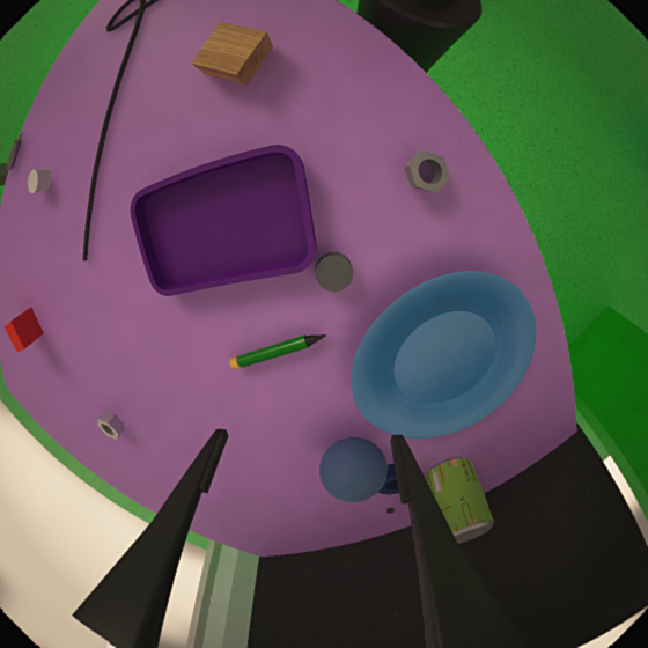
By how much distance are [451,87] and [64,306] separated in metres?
1.066

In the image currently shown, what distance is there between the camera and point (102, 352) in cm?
23.6

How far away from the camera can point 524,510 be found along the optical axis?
0.294m

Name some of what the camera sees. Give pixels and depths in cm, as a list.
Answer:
- cap (333, 271): 18.1 cm
- plate (443, 355): 22.1 cm
- marker (274, 351): 21.4 cm
- can (461, 498): 24.9 cm
- tray (226, 222): 17.3 cm
- nut (437, 169): 14.8 cm

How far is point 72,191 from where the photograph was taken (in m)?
0.151

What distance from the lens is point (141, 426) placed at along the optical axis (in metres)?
0.295

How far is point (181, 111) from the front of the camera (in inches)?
5.21

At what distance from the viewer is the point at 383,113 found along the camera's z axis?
13.7 cm

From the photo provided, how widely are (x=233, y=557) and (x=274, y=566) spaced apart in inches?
16.73

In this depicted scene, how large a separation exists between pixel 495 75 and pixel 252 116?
3.290 feet

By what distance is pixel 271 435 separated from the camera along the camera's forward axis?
282 mm

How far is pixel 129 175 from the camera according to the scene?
152mm

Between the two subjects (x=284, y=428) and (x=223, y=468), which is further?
(x=223, y=468)

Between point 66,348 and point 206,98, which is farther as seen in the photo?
point 66,348

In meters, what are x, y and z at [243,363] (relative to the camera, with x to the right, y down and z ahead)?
(-0.069, 0.034, 0.220)

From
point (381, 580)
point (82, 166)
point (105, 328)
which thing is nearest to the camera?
point (82, 166)

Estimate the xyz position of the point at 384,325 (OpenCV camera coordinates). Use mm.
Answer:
(45, 1, 194)

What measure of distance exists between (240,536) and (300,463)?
44.4cm
